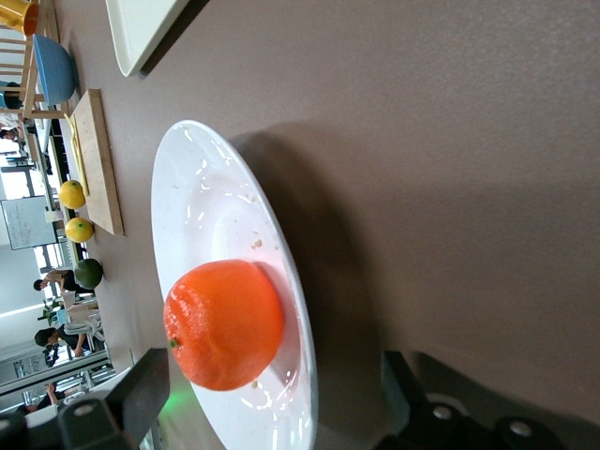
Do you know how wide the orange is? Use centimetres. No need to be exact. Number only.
6

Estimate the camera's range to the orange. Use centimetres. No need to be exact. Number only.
18

